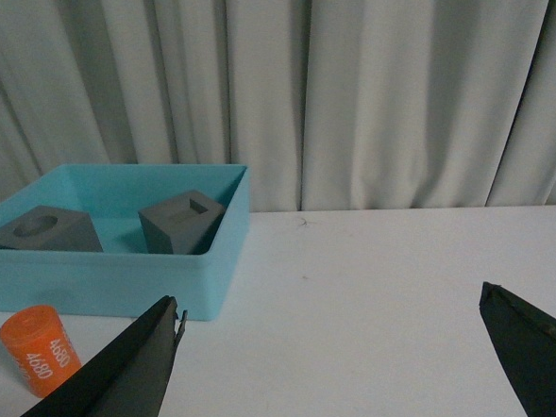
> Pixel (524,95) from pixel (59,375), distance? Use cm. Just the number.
68.3
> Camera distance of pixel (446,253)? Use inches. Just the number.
21.5
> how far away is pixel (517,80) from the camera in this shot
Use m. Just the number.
0.521
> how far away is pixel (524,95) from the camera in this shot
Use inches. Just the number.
21.4
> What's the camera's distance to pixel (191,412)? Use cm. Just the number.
34.8
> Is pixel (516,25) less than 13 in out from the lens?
Nope.
